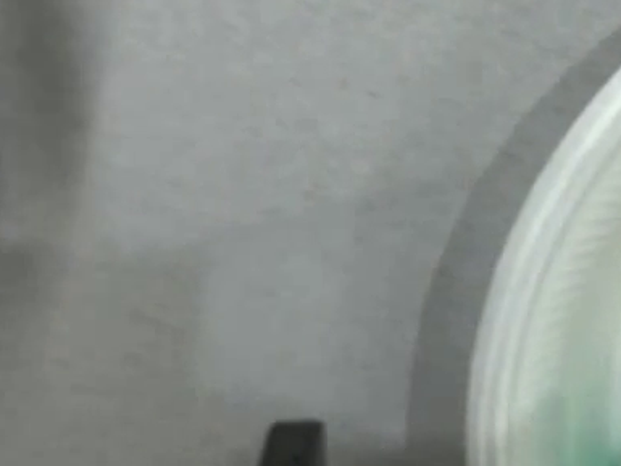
### Estimate the camera's range to the grey table at x=242, y=128.
0.265 metres

